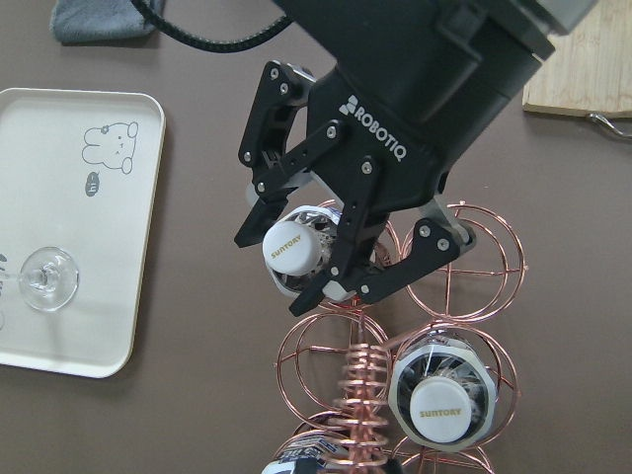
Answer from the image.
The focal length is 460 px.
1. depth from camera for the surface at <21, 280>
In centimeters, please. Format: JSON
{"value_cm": 50.2}
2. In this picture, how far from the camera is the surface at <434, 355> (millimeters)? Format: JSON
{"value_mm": 305}
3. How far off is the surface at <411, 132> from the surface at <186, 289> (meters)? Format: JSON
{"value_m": 0.356}
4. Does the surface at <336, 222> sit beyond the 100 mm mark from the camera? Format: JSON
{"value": true}
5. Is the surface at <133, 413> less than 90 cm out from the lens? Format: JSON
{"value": true}
